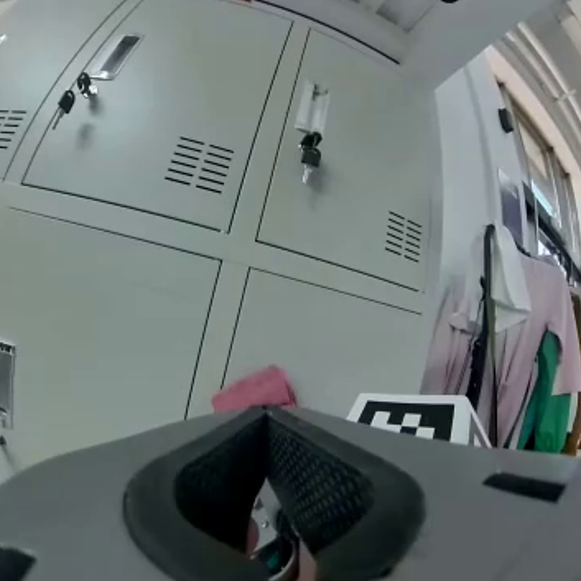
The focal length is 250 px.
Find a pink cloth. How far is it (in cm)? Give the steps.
Location: (267, 385)
Edge pixels: (225, 389), (291, 386)
Size in pixels = sqrt((291 - 225)^2 + (389 - 386)^2) = 66 px
Real size ≈ 6.8 cm
Depth = focal length * real size / size in pixels = 250 * 6.8 / 66 = 25.8 cm
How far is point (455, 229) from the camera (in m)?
0.970
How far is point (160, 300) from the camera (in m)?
0.248
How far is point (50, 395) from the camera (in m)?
0.214
